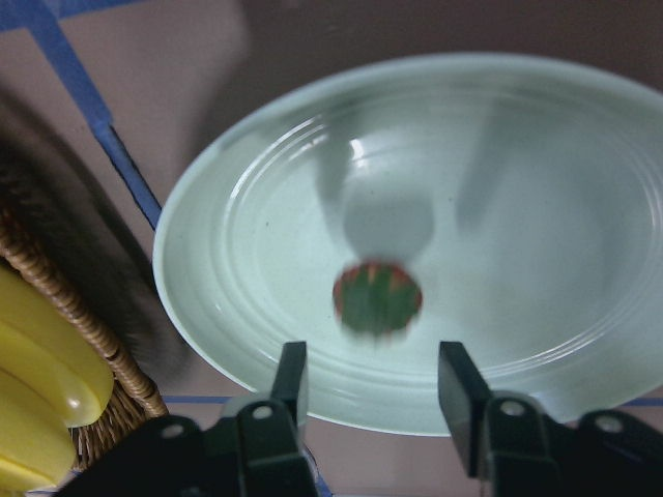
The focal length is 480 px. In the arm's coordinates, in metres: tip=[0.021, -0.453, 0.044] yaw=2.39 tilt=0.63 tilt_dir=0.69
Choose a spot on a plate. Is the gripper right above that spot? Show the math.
Plate: at (498, 173)
Spot straight below the gripper: (379, 278)
Error right in the picture ≈ 0.034 m
Error up in the picture ≈ 0.051 m
Picture right, in the arm's axes = (cos(yaw), sin(yaw)) = (cos(2.39), sin(2.39)) = (-0.731, 0.683)
Picture up, in the arm's axes = (-sin(yaw), cos(yaw)) = (-0.683, -0.731)
Move = error right * picture right + error up * picture up = 0.034 * (-0.731, 0.683) + 0.051 * (-0.683, -0.731) = (-0.060, -0.014) m
Goal = tip + move = (0.021, -0.453) + (-0.060, -0.014) = (-0.039, -0.467) m
Length of the move = sqrt((-0.060)^2 + (-0.014)^2) = 0.062 m
Lined up (within 0.02 m)? 0.062 >= 0.02, so no
